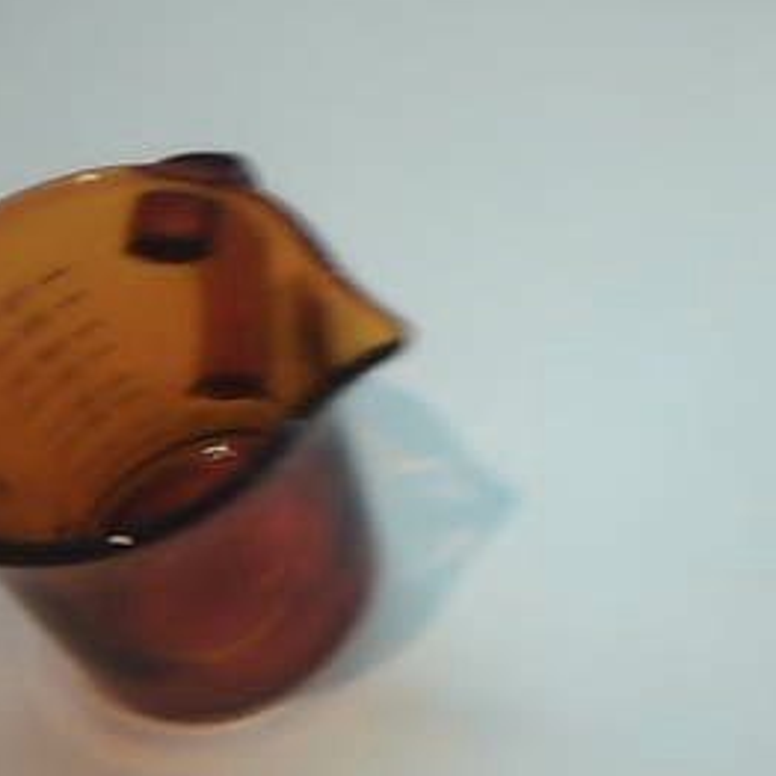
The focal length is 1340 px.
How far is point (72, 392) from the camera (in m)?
0.19
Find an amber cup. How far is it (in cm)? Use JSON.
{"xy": [87, 395], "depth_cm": 19.6}
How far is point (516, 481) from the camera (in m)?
0.22
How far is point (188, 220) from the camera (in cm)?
18.1
